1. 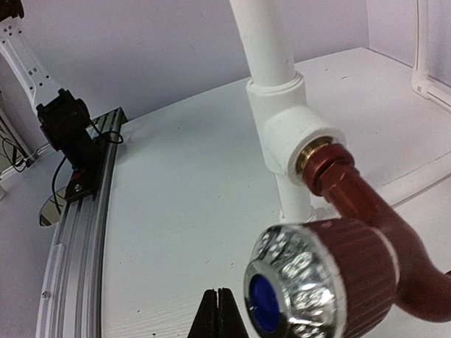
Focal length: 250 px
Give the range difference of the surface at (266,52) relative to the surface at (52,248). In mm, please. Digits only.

-199

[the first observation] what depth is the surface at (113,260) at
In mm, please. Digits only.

291

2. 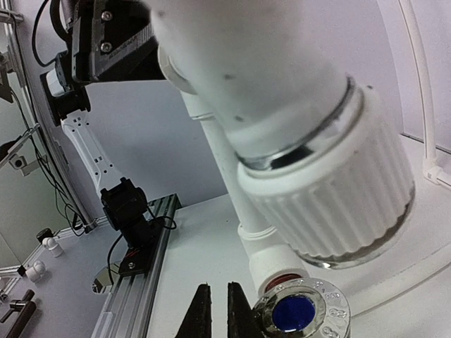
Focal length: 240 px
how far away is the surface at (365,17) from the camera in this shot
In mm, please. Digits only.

525

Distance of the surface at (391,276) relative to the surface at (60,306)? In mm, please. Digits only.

594

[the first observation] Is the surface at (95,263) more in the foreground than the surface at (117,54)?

yes

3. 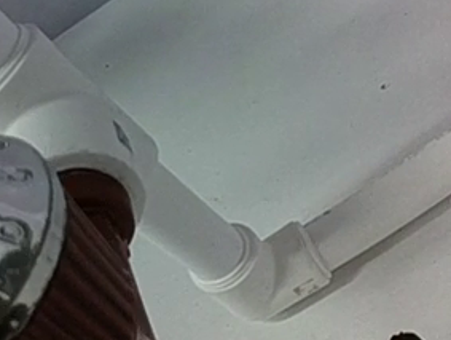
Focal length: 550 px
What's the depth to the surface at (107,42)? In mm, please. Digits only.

532

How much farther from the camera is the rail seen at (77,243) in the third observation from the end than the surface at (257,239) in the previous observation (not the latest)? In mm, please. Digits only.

147

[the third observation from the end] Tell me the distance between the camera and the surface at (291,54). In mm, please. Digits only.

120

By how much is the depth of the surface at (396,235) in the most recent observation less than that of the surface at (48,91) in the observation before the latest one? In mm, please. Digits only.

149

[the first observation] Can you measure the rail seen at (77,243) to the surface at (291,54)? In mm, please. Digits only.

355

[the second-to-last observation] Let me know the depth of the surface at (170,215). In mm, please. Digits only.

621

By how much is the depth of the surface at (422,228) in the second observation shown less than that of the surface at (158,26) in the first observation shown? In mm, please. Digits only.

218

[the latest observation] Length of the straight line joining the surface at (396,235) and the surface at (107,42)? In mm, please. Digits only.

378

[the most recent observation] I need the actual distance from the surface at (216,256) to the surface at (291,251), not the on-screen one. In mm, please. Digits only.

45

